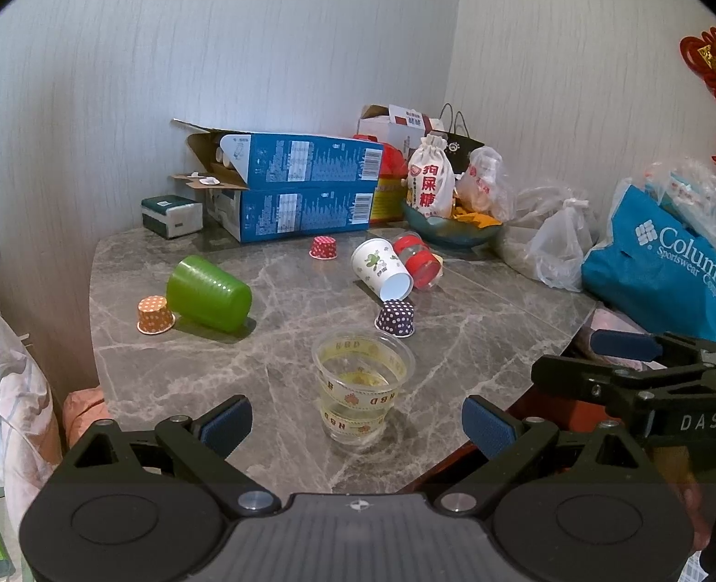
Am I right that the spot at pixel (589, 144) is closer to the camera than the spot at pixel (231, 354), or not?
Nope.

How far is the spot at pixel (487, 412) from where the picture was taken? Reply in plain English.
Somewhere near 4.5 in.

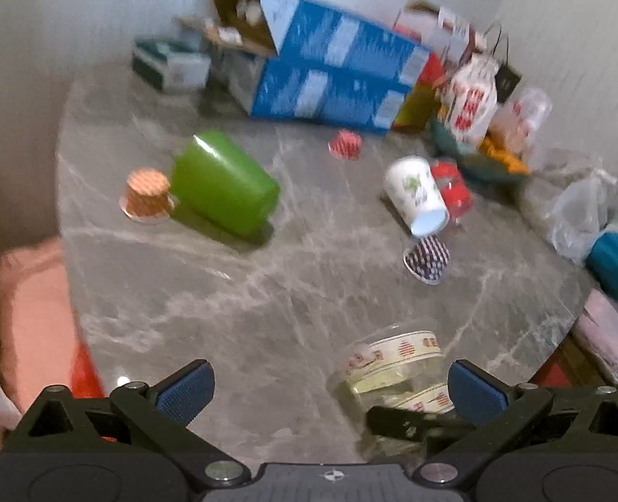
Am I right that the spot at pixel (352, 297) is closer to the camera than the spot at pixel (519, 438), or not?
Nope.

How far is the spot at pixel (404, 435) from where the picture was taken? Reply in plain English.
Somewhere near 6.1 in.

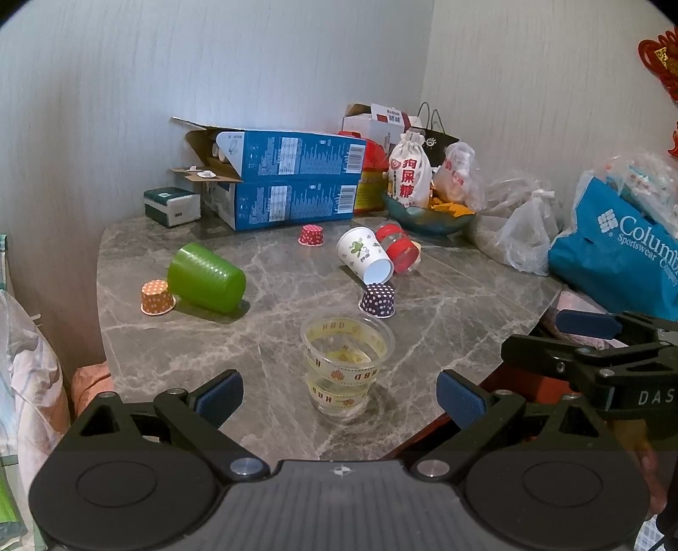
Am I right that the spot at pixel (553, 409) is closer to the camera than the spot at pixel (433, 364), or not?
Yep.

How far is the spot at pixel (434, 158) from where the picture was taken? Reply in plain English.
Somewhere near 38.5 in.

